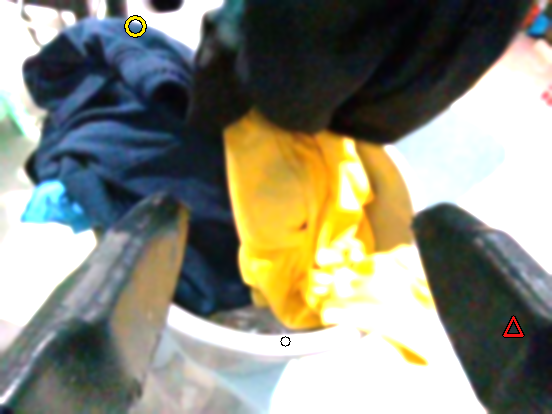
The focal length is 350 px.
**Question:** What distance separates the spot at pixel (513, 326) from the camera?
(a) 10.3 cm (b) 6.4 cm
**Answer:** (b) 6.4 cm

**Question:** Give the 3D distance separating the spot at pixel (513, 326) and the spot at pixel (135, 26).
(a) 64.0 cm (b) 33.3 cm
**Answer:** (b) 33.3 cm

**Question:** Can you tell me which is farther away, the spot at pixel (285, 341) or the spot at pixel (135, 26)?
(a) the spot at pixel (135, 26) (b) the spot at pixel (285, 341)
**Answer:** (a) the spot at pixel (135, 26)

